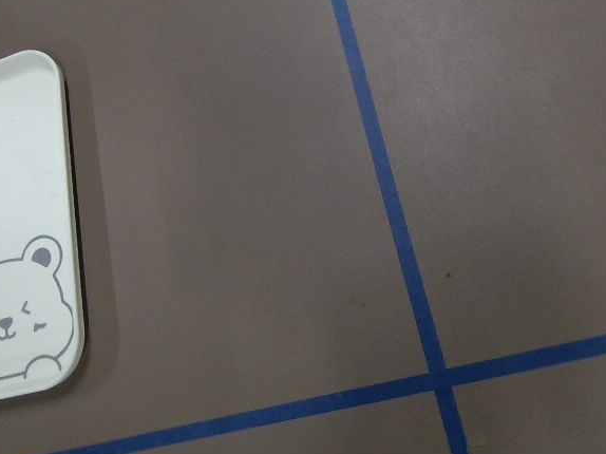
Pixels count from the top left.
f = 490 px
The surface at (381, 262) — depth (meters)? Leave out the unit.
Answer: 0.306
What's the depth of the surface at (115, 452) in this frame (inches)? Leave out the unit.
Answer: 12.8
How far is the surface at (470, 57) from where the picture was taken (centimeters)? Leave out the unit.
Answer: 31.8
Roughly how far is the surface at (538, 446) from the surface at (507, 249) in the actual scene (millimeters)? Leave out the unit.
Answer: 109
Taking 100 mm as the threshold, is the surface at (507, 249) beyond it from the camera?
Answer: Yes
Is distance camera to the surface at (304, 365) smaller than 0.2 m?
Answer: No
